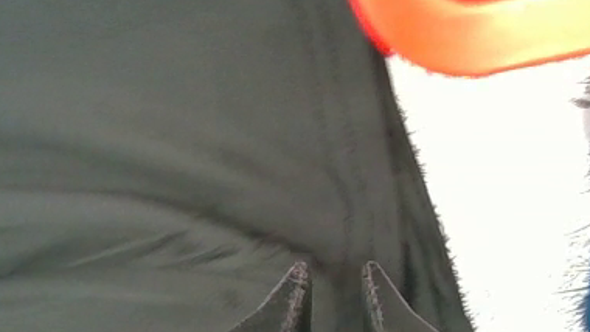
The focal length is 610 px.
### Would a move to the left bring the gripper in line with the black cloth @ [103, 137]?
Yes

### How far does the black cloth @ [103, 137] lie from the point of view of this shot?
Roughly 19.7cm

